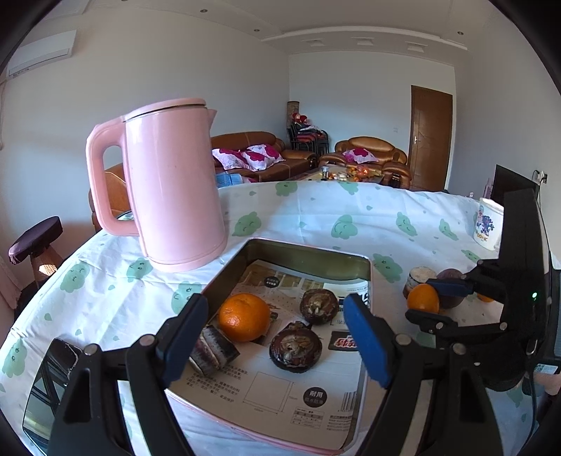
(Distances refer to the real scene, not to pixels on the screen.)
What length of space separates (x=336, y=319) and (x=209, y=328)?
0.125 meters

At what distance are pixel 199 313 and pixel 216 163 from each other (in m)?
2.451

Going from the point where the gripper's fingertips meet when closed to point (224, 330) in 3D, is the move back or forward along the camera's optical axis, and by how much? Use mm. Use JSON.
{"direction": "forward", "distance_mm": 42}

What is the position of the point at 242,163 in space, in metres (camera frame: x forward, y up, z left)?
(2.318, 0.874, 0.369)

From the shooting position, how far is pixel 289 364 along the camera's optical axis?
0.484 ft

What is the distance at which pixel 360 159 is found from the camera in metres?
3.060

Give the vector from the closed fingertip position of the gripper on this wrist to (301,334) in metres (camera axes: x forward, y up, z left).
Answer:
(0.032, -0.042, -0.022)

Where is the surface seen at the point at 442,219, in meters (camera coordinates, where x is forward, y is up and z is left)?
(0.379, 0.047, -0.386)

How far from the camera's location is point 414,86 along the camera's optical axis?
8.557ft

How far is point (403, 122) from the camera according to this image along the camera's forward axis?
3082mm

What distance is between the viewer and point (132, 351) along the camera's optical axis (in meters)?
0.060

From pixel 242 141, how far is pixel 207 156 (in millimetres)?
2897

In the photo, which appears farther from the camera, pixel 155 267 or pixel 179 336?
pixel 155 267

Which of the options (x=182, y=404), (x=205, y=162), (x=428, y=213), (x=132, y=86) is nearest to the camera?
(x=182, y=404)

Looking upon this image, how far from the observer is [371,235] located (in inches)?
13.79

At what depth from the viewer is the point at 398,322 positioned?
0.631 feet

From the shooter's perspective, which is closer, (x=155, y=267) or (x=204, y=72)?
(x=155, y=267)

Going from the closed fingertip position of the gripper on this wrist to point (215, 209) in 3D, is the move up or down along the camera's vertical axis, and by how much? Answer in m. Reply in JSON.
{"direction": "up", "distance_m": 0.078}

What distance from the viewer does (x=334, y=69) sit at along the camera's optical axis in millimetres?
3208

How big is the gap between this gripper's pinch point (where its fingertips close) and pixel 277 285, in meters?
0.124

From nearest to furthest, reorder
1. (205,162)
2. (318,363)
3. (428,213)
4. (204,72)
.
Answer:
(318,363), (205,162), (428,213), (204,72)

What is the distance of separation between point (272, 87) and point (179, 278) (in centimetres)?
437.1

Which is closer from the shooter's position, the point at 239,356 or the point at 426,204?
the point at 239,356

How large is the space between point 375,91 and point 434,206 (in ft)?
13.665

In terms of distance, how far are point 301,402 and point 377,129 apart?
174.79 inches

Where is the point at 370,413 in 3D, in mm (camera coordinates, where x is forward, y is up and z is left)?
(115, -136, -76)

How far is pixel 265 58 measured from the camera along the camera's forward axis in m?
2.983
